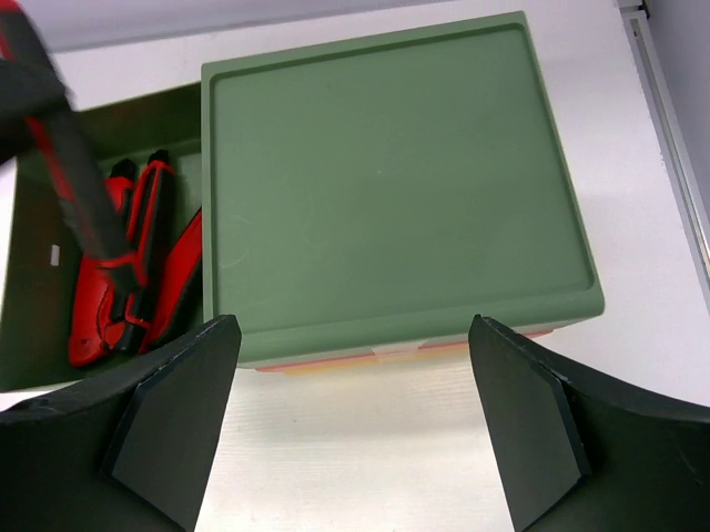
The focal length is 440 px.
Prompt: What depth does the camera see the spot at (286,33) at, in millimeters? Just the number.
Response: 538

Prompt: What depth does the camera see the spot at (506,481) at, in millimeters? Just the number.
Response: 113

Prompt: What depth does the camera see the spot at (468,433) at, in millimeters? Just the number.
Response: 398

Prompt: What depth does the camera see the spot at (186,503) at, in millimeters? Just the number.
Response: 105

